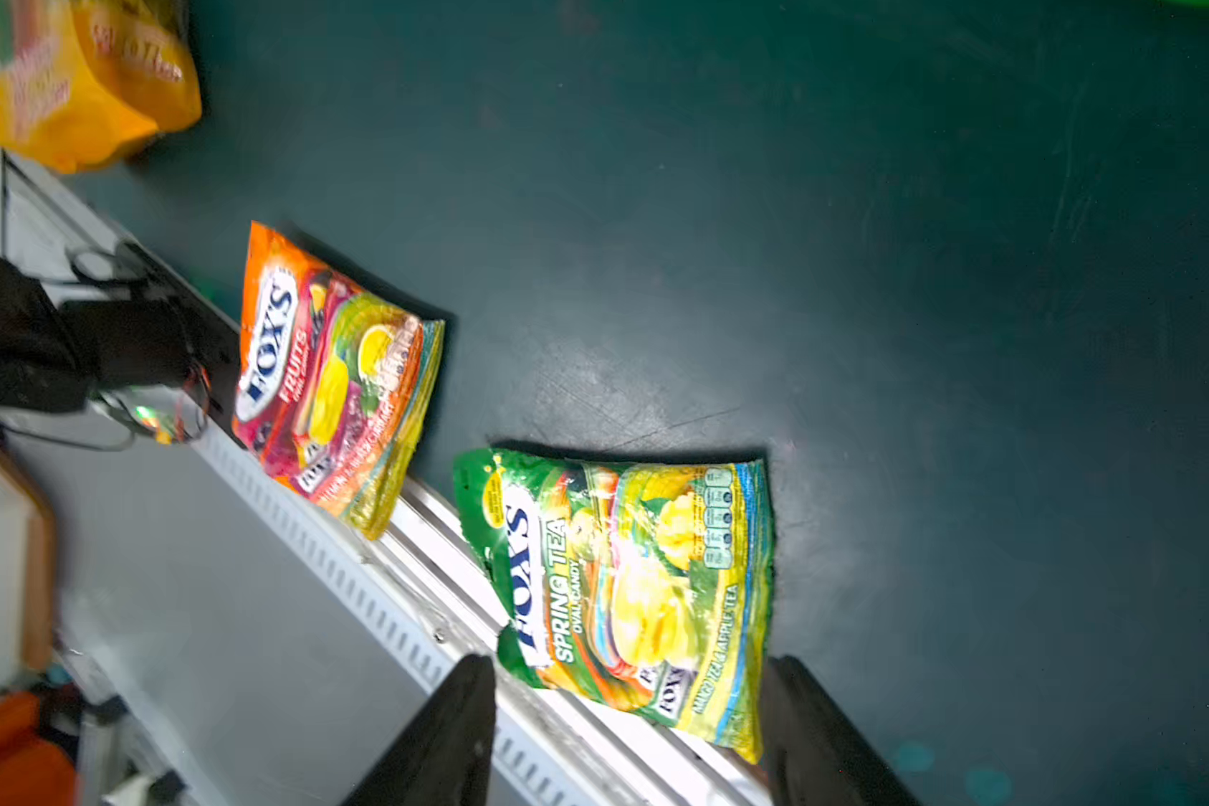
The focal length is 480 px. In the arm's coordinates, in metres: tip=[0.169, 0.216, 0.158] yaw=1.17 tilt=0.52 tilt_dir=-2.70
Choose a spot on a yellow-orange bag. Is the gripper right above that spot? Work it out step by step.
Yellow-orange bag: at (88, 87)
Spot straight below the gripper: (728, 503)
Gap right in the picture ≈ -0.387 m
Gap up in the picture ≈ 0.206 m
Picture right, in the arm's axes = (cos(yaw), sin(yaw)) = (cos(1.17), sin(1.17)) = (0.390, 0.921)
Picture up, in the arm's axes = (-sin(yaw), cos(yaw)) = (-0.921, 0.390)
Move = gap right · picture right + gap up · picture up = -0.387 · (0.390, 0.921) + 0.206 · (-0.921, 0.390) = (-0.341, -0.276) m
Goal = tip + move = (0.169, 0.216) + (-0.341, -0.276) = (-0.172, -0.060) m
Distance to move = √((-0.341)² + (-0.276)²) = 0.439 m
Lined up (within 0.02 m)? 0.439 ≥ 0.02, so no
